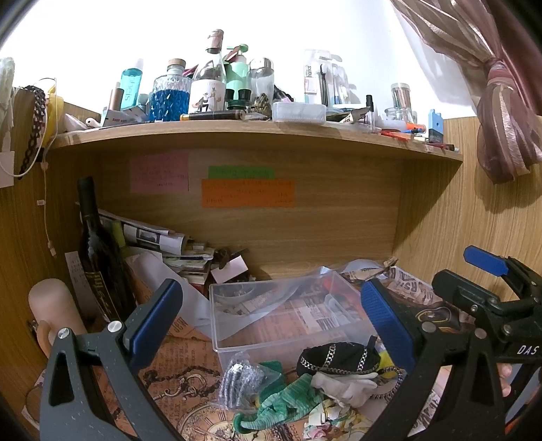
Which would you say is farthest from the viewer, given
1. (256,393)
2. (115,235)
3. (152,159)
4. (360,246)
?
(360,246)

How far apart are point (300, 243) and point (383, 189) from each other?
0.881 ft

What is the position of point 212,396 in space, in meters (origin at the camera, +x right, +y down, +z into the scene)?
(-0.078, 0.234, 0.208)

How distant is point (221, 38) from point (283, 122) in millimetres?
188

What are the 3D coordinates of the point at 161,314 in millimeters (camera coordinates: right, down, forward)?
(-49, 43, 81)

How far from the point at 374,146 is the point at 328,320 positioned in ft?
1.076

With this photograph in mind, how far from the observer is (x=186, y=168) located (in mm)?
433

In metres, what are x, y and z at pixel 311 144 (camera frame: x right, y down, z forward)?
(0.067, -0.127, 0.340)

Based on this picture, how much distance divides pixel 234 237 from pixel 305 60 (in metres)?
0.440

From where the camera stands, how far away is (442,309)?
0.350m

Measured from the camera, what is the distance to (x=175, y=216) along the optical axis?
0.452m

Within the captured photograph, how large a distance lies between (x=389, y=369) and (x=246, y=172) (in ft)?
1.496

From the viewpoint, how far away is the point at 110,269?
0.802ft

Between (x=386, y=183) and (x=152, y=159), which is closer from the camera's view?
(x=152, y=159)

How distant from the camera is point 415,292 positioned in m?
0.450

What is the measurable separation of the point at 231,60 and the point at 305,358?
0.504m

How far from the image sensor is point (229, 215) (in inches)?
18.68

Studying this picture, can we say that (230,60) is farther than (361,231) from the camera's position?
No

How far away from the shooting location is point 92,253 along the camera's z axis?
22.1 cm

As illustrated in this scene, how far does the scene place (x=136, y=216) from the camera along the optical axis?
0.432 m

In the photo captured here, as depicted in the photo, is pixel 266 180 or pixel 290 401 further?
pixel 266 180

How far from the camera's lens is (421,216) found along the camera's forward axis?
1.478 feet

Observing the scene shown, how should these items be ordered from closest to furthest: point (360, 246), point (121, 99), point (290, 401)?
1. point (290, 401)
2. point (121, 99)
3. point (360, 246)
